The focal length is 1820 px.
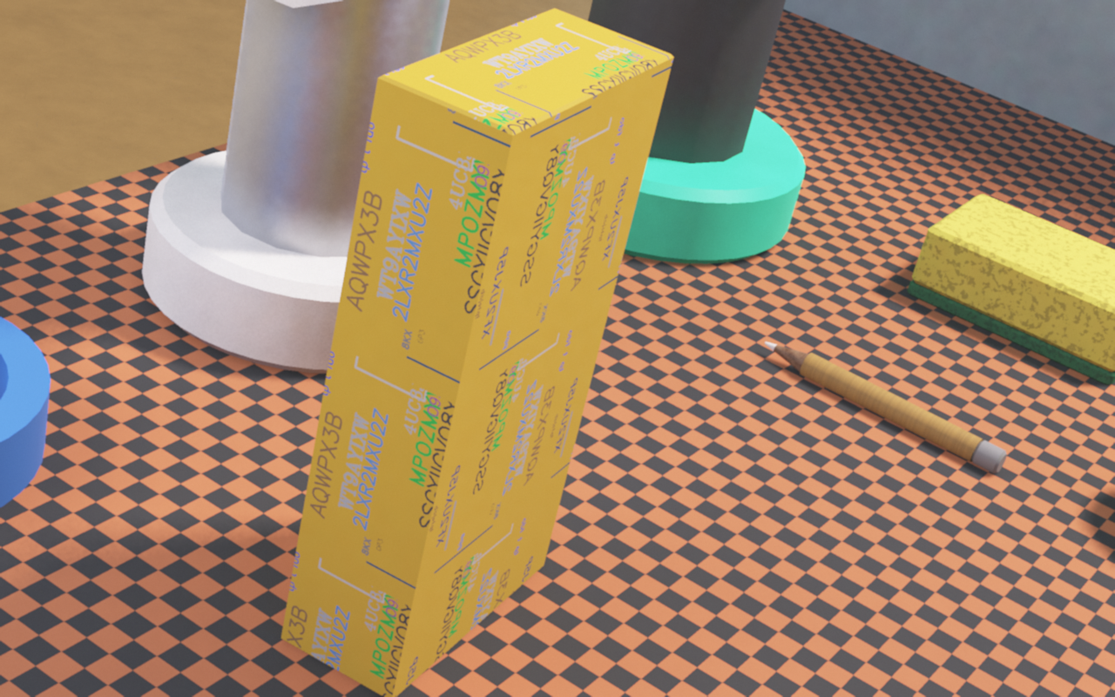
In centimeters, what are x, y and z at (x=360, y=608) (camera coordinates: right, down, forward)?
(-5.3, 7.0, 48.8)

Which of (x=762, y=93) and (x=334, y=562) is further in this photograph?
(x=762, y=93)

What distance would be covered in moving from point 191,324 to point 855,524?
238 mm

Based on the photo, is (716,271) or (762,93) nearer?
(716,271)

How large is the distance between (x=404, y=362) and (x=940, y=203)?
1.636ft

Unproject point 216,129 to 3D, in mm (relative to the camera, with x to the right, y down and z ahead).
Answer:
(-438, -281, 2341)

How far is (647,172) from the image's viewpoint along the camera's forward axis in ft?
2.487

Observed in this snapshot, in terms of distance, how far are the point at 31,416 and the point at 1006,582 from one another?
31.9 cm

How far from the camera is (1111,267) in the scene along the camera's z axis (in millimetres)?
779

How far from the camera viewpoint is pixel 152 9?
8.699ft

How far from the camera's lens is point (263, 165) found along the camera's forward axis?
24.47 inches

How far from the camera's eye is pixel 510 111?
42.3 centimetres

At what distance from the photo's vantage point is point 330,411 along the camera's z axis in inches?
18.47

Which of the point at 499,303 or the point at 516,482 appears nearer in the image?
the point at 499,303

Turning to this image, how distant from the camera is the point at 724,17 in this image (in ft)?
2.438

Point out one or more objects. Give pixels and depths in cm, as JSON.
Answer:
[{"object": "pen", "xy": [895, 409], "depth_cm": 68.4}]

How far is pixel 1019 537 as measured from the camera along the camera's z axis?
2.092 ft

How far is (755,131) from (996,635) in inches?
12.23
